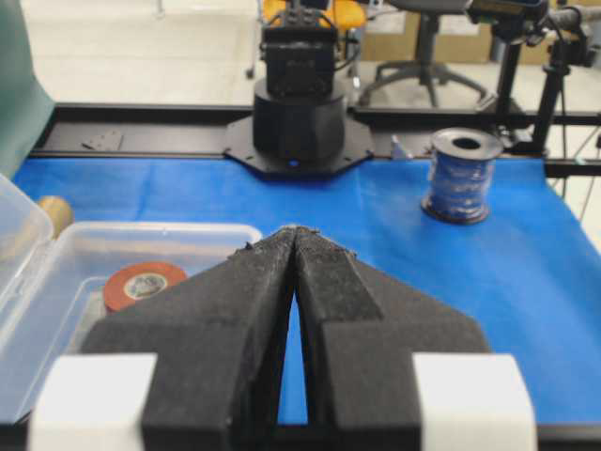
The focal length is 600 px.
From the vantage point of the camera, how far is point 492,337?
49.0 cm

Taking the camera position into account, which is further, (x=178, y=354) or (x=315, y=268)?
(x=315, y=268)

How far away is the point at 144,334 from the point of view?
3.56 inches

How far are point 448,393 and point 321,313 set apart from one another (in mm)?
28

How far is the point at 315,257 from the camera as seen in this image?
130 millimetres

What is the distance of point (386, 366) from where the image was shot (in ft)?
0.27

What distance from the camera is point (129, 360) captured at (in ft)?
0.27

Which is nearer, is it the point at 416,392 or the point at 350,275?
the point at 416,392

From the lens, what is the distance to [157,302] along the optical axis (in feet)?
0.33

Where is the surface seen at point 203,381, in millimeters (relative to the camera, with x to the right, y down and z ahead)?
(-12, 22, 81)

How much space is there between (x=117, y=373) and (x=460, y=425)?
0.04 m

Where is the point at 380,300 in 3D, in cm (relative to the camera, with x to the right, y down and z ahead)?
(1.6, 1.4, 10.3)

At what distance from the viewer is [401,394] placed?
0.252 feet

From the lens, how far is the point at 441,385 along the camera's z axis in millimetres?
76

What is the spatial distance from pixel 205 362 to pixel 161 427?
14 mm

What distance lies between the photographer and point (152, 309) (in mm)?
100

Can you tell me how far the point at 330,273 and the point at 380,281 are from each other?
0.035ft

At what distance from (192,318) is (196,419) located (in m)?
0.02

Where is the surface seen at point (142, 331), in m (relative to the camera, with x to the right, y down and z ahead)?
(-0.022, 0.017, 0.091)

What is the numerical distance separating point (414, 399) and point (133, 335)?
42 millimetres
